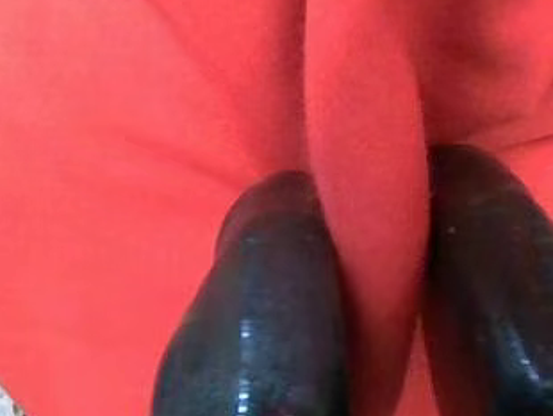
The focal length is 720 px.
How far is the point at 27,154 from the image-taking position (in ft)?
0.40

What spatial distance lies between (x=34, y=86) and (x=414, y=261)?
0.08m

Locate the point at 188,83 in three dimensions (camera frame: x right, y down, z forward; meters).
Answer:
(-0.013, -0.018, 0.105)

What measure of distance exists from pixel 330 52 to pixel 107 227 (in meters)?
0.06

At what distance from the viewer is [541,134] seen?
0.324 ft

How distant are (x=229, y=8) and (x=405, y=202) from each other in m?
0.04

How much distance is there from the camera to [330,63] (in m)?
0.07

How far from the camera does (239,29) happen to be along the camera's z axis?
97mm

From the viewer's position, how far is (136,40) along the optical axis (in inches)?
4.26

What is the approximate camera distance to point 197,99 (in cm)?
10.5

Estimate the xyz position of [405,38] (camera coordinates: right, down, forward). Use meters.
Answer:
(0.013, -0.017, 0.072)

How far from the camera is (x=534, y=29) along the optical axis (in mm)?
83

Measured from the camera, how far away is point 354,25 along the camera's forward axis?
6.7 cm

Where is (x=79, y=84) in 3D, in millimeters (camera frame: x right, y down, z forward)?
(-31, -20, 116)

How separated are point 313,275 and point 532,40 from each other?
4.4 cm

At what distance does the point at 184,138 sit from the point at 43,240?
1.31 inches

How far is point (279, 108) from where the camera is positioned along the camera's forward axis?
0.317 feet
